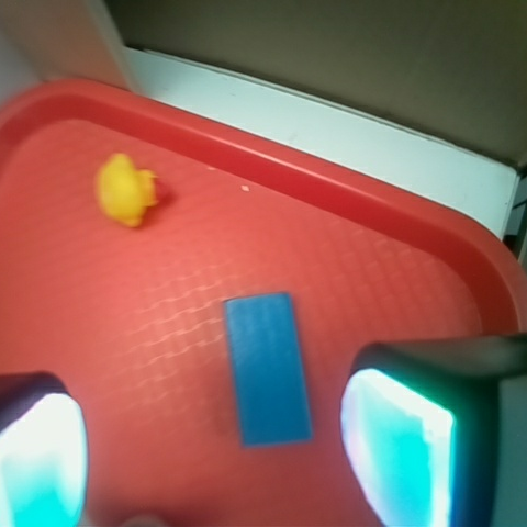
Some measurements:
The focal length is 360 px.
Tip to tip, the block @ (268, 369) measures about 62 millimeters.
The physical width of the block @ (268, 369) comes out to 30 millimeters.
